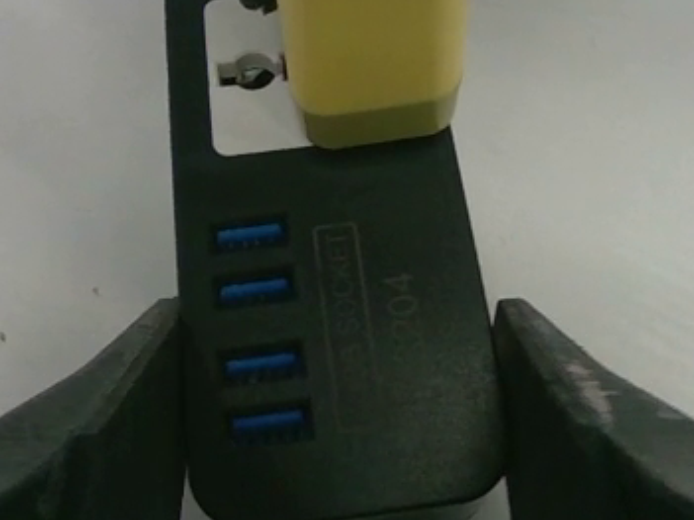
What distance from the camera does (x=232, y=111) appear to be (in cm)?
14.7

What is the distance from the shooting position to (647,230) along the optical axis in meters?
0.173

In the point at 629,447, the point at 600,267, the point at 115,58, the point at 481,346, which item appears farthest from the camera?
the point at 115,58

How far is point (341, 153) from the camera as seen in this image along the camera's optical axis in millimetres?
142

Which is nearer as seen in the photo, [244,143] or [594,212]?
[244,143]

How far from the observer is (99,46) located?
208mm

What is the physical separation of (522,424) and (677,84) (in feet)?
0.335

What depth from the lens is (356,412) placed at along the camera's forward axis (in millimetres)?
128

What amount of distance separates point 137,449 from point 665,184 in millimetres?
123

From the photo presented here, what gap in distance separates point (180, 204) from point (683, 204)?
0.335 feet

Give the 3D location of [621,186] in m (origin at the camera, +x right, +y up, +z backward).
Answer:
(0.058, 0.015, -0.178)

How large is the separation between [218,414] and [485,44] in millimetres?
113

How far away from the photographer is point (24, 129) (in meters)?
0.198

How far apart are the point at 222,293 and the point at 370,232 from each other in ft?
0.083

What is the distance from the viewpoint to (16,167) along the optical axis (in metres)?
0.193

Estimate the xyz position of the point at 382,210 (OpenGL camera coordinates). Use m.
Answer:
(0.006, 0.008, -0.139)

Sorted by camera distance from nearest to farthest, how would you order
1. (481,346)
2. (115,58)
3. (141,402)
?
(141,402), (481,346), (115,58)

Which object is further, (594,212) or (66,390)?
(594,212)

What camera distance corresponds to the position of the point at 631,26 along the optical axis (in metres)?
0.196

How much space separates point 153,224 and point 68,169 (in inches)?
1.03

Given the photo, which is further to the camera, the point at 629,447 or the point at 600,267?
the point at 600,267

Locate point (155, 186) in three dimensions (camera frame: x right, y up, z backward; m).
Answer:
(-0.042, 0.016, -0.188)

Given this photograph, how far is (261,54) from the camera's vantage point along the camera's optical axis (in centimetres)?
15.0
